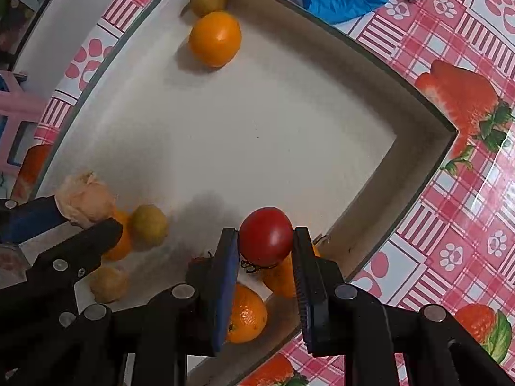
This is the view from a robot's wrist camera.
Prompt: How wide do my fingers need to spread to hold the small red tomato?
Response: 0.021 metres

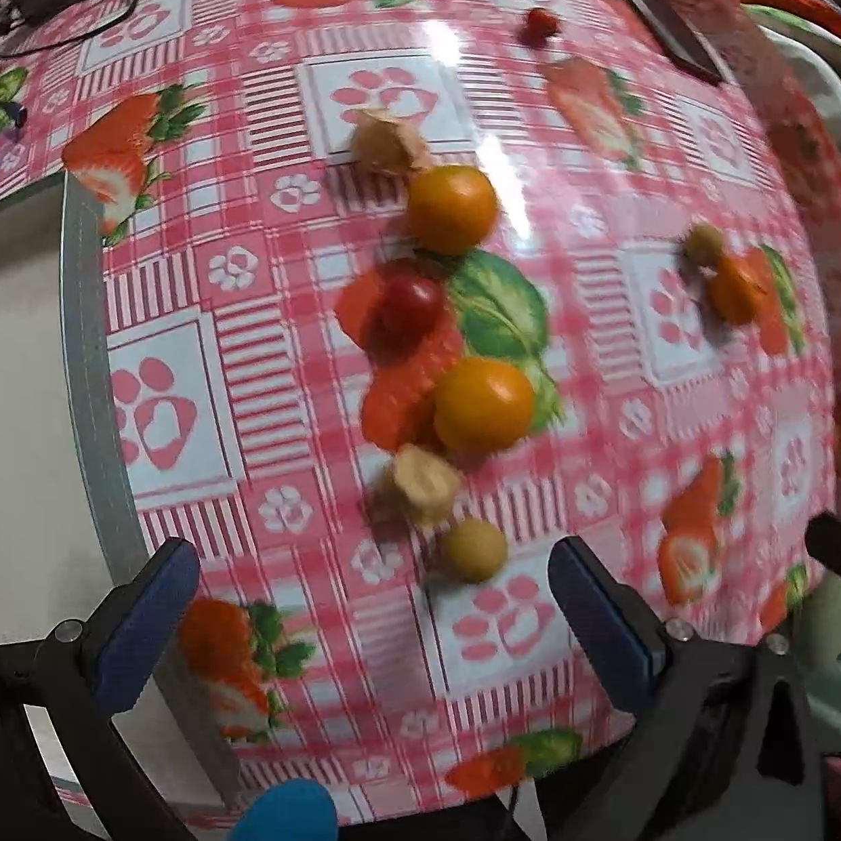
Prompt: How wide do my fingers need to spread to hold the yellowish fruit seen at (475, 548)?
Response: 0.023 metres

